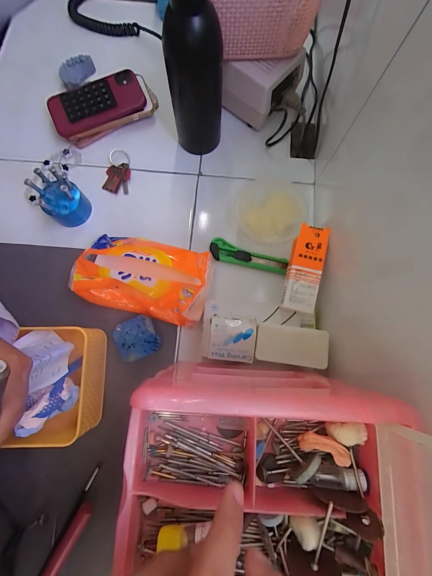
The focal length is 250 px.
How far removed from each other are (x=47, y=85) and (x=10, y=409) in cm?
52.4

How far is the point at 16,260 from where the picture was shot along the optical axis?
40.6 cm

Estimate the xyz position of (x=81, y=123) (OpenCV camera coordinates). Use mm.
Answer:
(-210, -256, 393)

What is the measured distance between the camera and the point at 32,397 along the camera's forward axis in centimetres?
31.1

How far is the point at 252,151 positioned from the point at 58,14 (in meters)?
0.48

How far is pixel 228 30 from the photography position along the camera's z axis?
0.32 metres

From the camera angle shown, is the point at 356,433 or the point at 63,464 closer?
the point at 356,433

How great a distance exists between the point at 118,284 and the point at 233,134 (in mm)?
334

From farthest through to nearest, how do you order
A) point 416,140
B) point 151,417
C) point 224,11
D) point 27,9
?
point 27,9 → point 416,140 → point 224,11 → point 151,417

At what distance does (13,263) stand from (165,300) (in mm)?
280

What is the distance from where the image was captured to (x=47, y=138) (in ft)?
1.38

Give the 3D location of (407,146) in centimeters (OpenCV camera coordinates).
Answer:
(31.5, -23.2, 41.3)

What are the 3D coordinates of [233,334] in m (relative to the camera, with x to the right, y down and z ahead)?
(0.020, 0.053, 0.290)

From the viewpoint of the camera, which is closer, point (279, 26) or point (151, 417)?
point (151, 417)

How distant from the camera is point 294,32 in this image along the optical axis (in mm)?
326

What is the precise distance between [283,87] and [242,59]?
0.252 ft

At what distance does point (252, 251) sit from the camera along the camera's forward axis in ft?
1.27

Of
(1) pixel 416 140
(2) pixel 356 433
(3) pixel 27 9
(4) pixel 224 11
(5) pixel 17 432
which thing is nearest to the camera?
(2) pixel 356 433

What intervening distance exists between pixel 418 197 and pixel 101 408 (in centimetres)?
51.4

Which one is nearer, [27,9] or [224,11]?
[224,11]

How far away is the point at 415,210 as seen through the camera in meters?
0.35

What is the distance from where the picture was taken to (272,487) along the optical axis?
17.0 cm

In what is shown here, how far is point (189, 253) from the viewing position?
32.4cm
